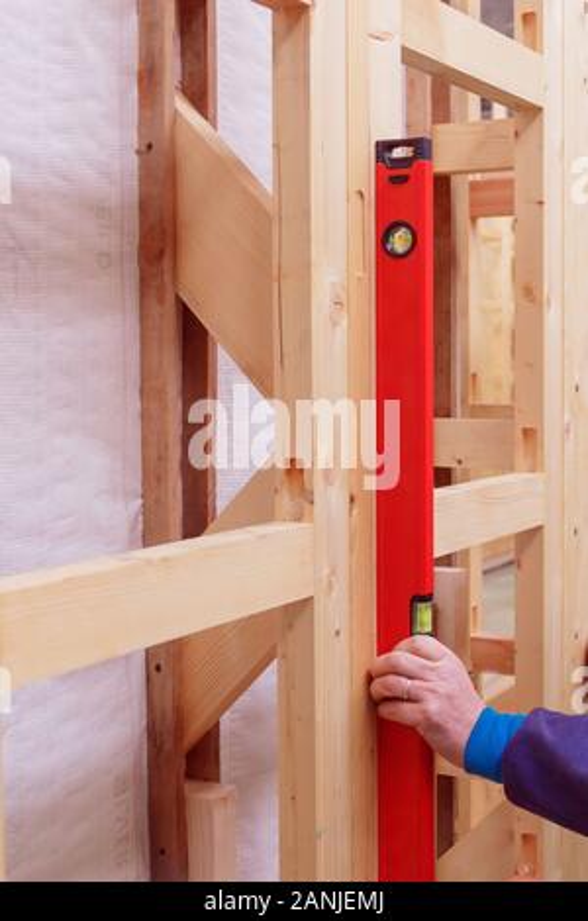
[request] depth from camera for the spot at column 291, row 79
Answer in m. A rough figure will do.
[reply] 1.8 metres
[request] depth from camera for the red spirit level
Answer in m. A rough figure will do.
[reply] 1.9 metres
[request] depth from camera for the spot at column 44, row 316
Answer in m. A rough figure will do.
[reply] 2.1 metres
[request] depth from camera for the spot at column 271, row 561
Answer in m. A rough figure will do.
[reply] 1.8 metres
